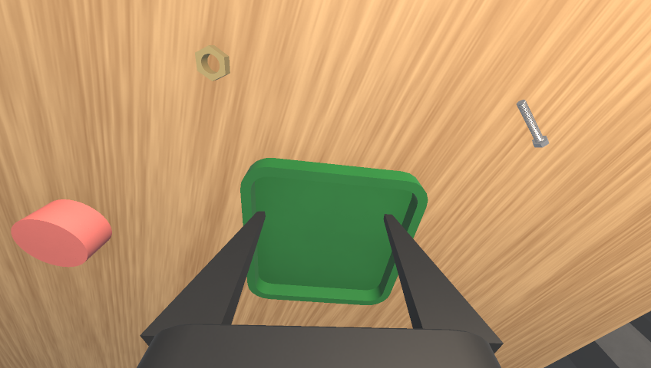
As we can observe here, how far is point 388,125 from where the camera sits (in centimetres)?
16.2

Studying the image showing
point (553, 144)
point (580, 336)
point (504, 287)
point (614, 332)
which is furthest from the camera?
point (614, 332)

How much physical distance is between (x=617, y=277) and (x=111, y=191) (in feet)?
1.606

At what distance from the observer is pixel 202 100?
15.3 centimetres

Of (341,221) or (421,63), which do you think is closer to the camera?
(421,63)

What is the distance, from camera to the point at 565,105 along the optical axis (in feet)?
0.513

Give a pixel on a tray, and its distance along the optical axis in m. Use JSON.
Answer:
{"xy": [327, 229], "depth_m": 0.206}

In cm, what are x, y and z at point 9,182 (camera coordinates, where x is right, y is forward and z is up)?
(-24.6, 18.3, 0.1)

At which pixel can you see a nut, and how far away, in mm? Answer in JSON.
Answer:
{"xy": [204, 63], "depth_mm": 138}

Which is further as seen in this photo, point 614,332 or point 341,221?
point 614,332

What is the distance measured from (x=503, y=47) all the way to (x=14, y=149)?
1.097 feet

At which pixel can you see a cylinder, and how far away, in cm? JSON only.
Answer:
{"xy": [62, 233], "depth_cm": 17.7}

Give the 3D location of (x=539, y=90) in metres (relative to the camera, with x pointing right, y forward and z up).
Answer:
(0.138, 0.152, 0.060)

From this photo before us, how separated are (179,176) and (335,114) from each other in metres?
0.128

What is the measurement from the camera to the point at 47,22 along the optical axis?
0.131m

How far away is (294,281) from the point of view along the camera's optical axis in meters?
0.242

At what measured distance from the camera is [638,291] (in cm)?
26.0

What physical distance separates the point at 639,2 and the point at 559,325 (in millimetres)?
342

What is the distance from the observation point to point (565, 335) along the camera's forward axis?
0.305m

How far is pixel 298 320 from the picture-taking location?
0.928 ft

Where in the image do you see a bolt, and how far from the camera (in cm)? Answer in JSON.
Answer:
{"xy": [532, 125], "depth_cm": 15.7}
